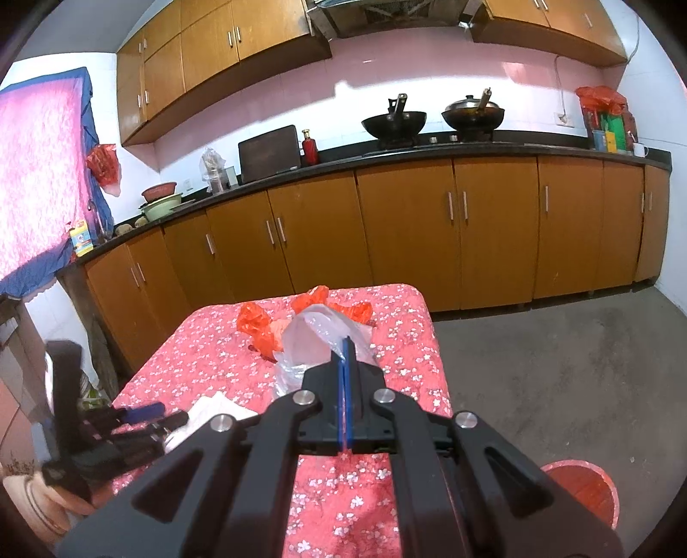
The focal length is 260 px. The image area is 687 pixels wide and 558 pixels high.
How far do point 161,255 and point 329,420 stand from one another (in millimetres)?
1578

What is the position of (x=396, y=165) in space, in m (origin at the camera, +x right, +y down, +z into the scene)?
(0.204, -0.428, 0.910)

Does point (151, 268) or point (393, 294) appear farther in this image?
point (151, 268)

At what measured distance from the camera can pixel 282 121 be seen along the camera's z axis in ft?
4.626

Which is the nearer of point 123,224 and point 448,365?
point 448,365

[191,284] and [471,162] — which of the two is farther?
[191,284]

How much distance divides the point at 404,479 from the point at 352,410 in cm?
3.0

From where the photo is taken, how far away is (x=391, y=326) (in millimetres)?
412

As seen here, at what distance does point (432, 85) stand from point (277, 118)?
96.7 centimetres

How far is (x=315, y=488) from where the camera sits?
0.192 m

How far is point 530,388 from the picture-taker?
69.2 centimetres

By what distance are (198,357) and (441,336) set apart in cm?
97.2

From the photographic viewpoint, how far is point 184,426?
205 millimetres

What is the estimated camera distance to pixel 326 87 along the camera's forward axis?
4.166ft

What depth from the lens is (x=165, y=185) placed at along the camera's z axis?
149.9cm

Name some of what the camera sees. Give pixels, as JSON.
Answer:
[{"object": "clear plastic bag", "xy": [309, 335]}]

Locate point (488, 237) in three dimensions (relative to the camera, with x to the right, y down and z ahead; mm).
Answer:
(596, -173, 944)

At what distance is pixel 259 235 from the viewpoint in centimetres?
114.8
